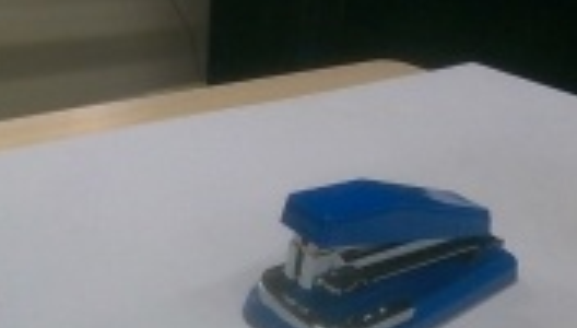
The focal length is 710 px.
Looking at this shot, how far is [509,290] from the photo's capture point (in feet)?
1.099

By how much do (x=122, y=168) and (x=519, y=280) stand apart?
226mm

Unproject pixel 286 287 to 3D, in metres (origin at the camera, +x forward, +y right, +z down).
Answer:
(0.283, -0.001, 0.050)

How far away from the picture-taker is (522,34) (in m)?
1.085

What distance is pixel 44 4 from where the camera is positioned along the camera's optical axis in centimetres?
161.5

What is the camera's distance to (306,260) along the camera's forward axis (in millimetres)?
265

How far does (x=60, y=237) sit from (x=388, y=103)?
325 mm

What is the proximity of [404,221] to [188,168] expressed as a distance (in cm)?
17.9

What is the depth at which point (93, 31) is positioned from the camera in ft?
5.677

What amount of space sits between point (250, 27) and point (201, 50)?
0.407m

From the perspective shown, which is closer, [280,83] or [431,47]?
[280,83]

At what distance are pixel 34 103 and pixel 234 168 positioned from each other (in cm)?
136.5

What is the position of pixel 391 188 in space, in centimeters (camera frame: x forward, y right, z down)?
(29.3, 4.2, 1.1)

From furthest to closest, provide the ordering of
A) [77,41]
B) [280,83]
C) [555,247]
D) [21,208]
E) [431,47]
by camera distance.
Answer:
[77,41] > [431,47] > [280,83] > [555,247] > [21,208]

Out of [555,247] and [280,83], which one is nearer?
[555,247]

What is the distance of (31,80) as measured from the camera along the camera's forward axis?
1647mm

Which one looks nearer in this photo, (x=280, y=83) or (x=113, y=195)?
(x=113, y=195)

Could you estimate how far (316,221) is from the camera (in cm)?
25.6

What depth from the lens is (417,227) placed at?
290mm

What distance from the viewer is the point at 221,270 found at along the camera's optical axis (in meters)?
0.323

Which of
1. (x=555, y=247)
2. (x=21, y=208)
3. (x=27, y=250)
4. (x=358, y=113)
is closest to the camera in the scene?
(x=27, y=250)

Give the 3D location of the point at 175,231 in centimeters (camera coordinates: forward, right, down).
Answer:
(35.3, -5.7, 3.4)

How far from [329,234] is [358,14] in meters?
1.145
